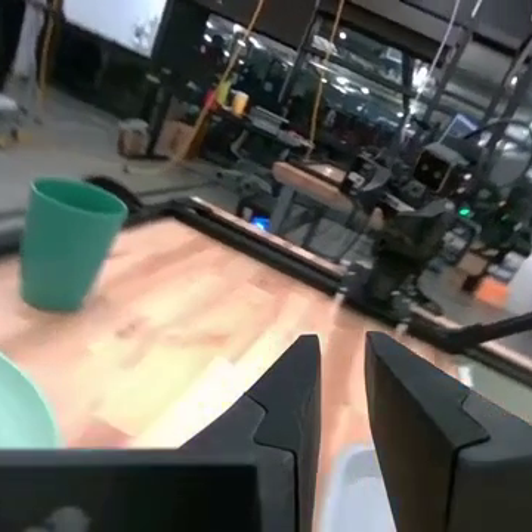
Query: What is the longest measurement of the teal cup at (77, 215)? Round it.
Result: Around 5in, longest side.
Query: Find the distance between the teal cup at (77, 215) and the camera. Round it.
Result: Approximately 15in.
